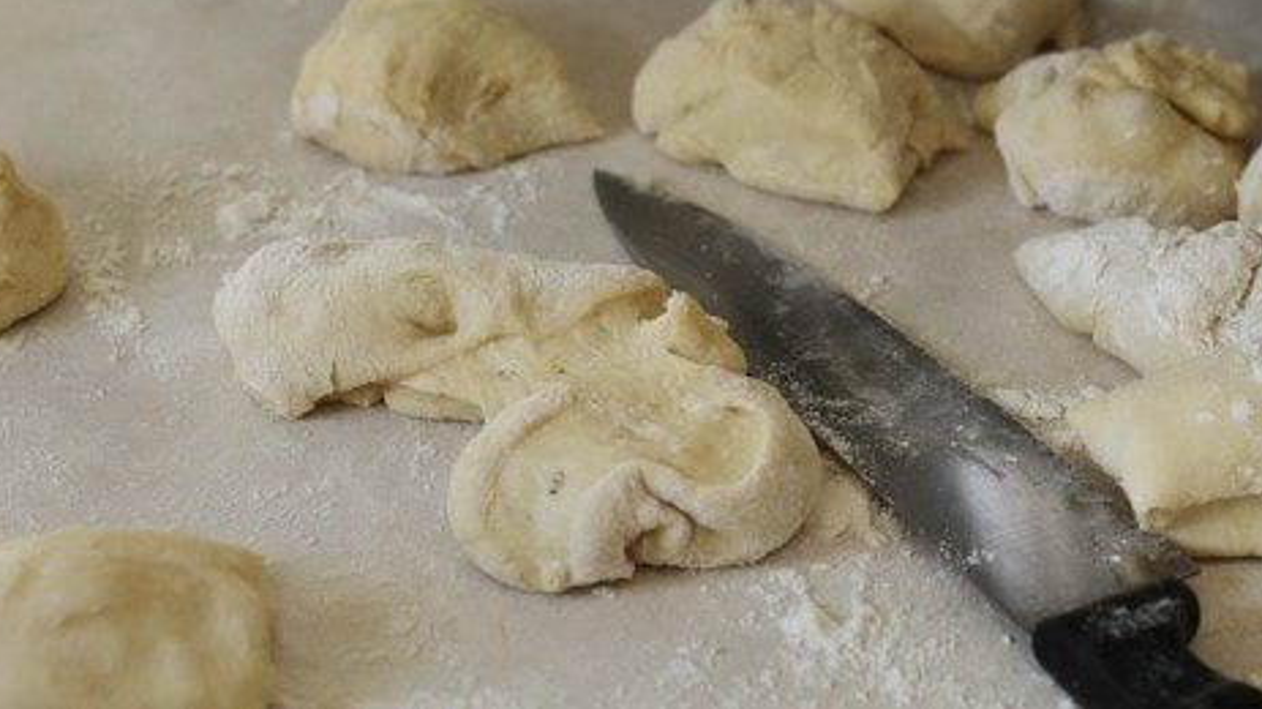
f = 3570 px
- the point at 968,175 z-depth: 1.027 metres
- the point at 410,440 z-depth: 0.917 metres
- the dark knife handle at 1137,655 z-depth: 0.815 metres
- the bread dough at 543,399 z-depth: 0.883 metres
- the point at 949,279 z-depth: 0.981 metres
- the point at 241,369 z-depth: 0.925 metres
